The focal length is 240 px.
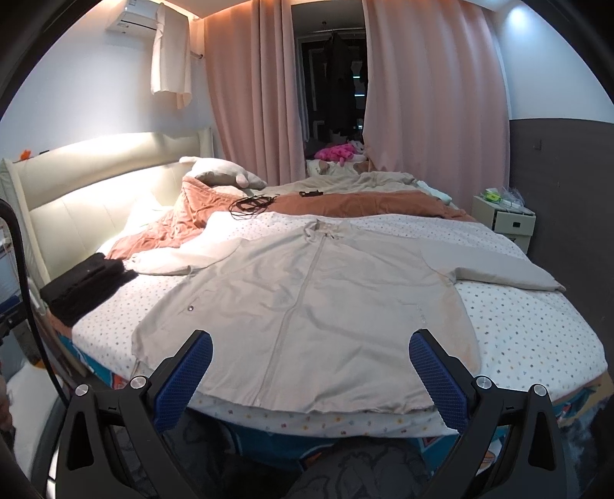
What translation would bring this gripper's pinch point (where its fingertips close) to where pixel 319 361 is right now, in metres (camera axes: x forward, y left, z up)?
(0.207, -0.014, -0.107)

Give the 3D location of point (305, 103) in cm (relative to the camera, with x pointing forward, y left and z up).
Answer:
(235.6, 4.5, 191.0)

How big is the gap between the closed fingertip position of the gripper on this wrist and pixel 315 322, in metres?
0.296

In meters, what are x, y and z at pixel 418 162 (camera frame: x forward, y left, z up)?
(1.581, -0.839, 0.787)

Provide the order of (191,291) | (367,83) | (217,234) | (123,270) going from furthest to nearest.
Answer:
(367,83)
(217,234)
(123,270)
(191,291)

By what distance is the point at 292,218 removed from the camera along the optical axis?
3.416 feet

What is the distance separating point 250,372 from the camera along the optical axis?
1.066 ft

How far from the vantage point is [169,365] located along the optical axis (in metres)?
0.075

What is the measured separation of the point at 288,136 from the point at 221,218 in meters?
1.012

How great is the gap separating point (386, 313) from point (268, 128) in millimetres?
1771

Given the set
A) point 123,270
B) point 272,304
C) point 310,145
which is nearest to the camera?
point 272,304

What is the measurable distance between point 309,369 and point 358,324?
0.129 metres

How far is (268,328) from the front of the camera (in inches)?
16.14

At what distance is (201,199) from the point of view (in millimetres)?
1163

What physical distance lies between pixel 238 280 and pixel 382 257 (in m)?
0.407

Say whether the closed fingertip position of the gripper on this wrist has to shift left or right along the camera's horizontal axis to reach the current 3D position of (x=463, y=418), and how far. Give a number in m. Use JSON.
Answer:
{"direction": "right", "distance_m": 0.050}

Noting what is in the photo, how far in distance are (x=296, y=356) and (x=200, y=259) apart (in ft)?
1.885

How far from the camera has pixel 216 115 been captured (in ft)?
5.512

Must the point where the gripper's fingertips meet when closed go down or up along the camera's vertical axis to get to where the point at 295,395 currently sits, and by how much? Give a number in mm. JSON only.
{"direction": "down", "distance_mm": 138}

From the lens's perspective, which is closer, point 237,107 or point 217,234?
point 217,234

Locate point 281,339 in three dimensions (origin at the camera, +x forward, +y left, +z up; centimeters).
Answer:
(38.2, 4.7, -12.4)

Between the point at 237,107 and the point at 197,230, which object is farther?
the point at 237,107

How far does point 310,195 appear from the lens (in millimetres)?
1150

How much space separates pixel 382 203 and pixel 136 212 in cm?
133.8

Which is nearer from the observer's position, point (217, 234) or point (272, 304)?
point (272, 304)

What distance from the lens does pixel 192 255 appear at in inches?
31.71

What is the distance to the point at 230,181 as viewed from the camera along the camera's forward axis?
1367 mm
